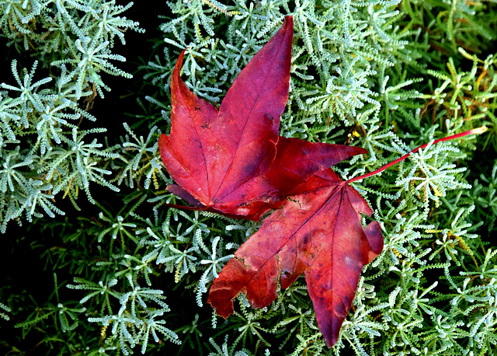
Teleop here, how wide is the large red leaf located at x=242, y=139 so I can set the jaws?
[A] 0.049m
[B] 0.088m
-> B
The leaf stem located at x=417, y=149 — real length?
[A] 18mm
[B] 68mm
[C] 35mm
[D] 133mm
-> B
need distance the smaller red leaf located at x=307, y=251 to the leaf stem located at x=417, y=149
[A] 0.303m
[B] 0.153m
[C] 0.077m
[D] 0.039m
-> C
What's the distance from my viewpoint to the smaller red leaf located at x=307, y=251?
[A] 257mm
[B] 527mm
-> A
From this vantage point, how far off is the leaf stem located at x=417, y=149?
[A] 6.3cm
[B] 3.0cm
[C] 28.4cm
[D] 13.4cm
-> C
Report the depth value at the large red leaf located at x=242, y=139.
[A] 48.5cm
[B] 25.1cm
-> B
